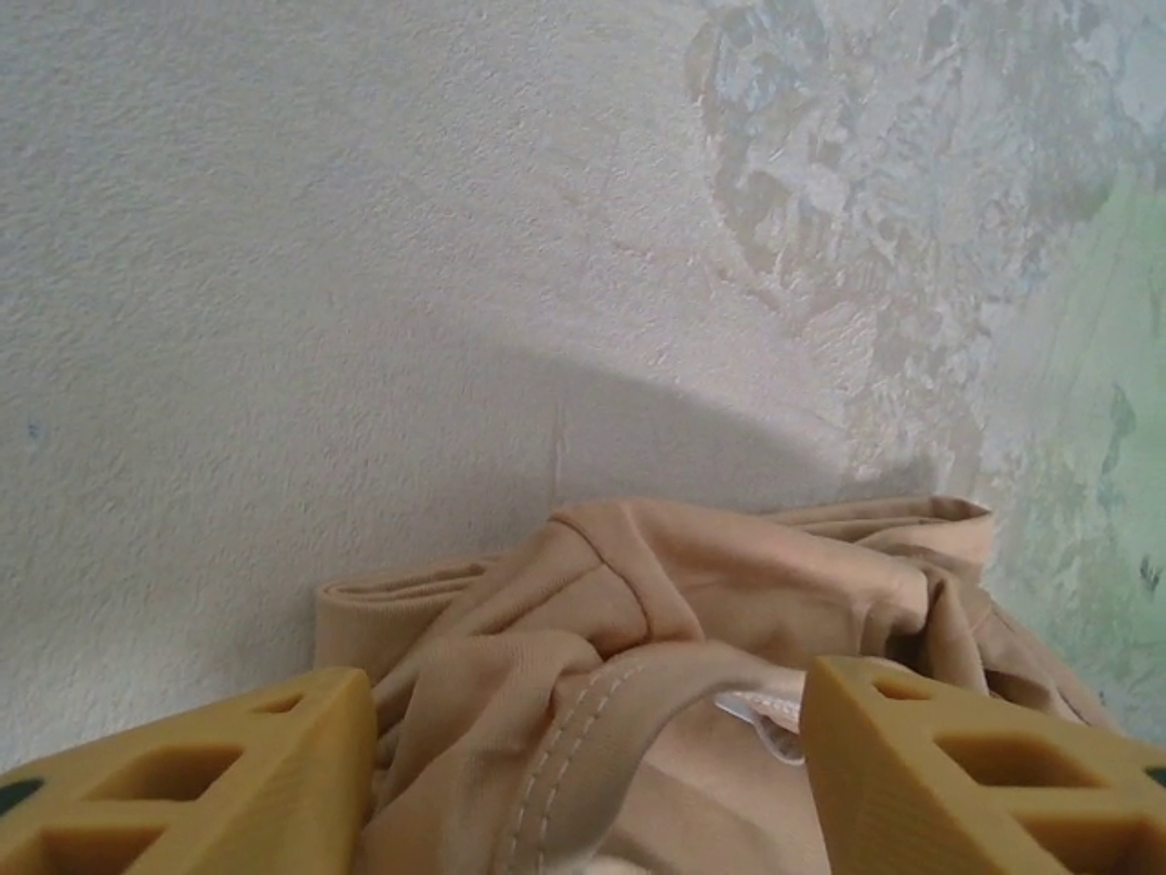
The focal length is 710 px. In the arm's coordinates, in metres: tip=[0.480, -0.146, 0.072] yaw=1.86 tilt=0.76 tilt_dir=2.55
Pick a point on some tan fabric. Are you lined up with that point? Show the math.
Tan fabric: pixel (549, 675)
Spot straight below the gripper: (550, 676)
Error right in the image ~ 0.002 m
Error up in the image ~ -0.001 m
Image right, in the arm's axes = (cos(yaw), sin(yaw)) = (cos(1.86), sin(1.86)) = (-0.285, 0.958)
Image up, in the arm's axes = (-sin(yaw), cos(yaw)) = (-0.958, -0.285)
Move = error right * image right + error up * image up = 0.002 * (-0.285, 0.958) + (-0.001) * (-0.958, -0.285) = (0.000, 0.002) m
Goal = tip + move = (0.480, -0.146) + (0.000, 0.002) = (0.480, -0.144) m
Length of the move = sqrt(0.000**2 + 0.002**2) = 0.002 m
Lined up (within 0.02 m)? 0.002 < 0.02, so yes
